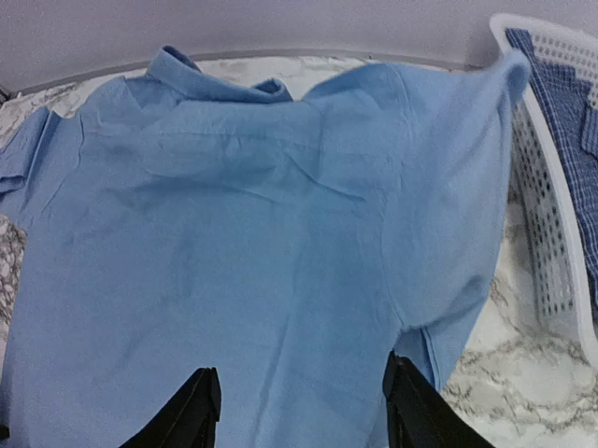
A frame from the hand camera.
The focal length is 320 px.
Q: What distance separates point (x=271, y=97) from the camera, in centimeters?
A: Around 26.3 cm
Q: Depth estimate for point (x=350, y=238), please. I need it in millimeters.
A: Around 283 mm
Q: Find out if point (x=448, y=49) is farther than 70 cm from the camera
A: No
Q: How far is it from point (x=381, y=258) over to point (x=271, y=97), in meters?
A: Around 0.168 m
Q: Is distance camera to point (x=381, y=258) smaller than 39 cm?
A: Yes
